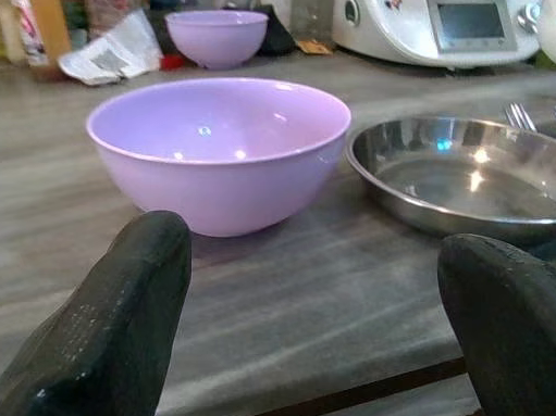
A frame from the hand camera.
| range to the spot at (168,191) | 203 mm |
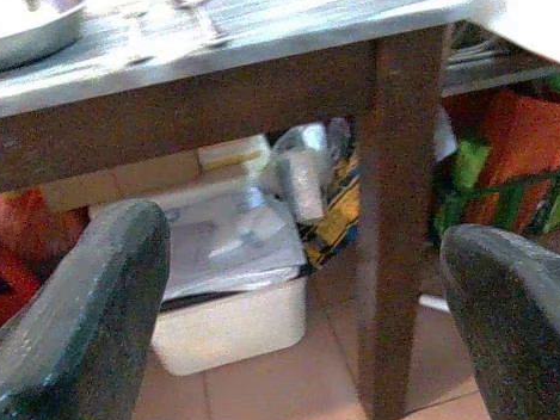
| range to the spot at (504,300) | 79 mm |
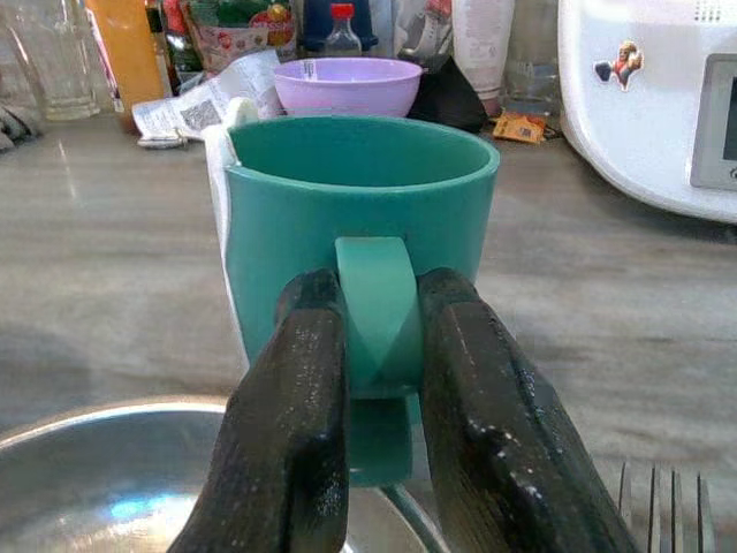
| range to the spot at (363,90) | 385 mm |
